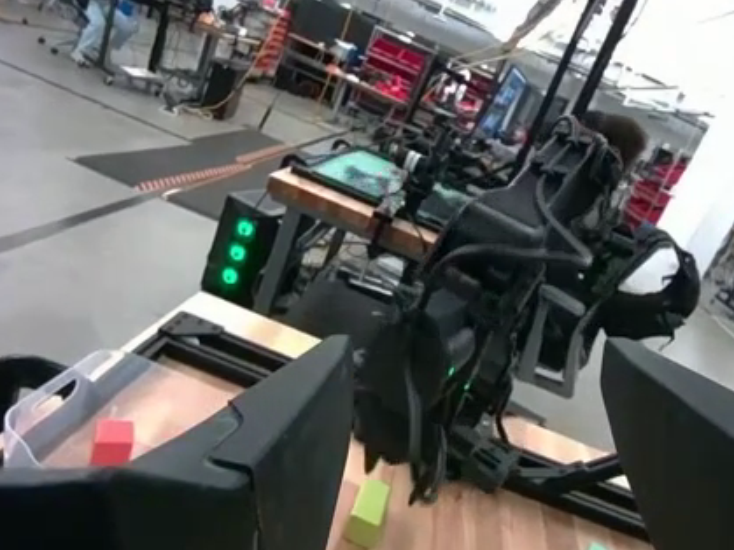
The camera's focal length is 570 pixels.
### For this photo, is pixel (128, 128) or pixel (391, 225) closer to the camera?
pixel (391, 225)

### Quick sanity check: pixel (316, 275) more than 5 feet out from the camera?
yes

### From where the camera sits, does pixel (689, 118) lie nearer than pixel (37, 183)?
no

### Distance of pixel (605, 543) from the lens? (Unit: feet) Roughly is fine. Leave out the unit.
2

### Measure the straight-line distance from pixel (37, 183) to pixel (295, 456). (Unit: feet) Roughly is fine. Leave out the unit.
12

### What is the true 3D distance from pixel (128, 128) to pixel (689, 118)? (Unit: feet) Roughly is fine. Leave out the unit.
16

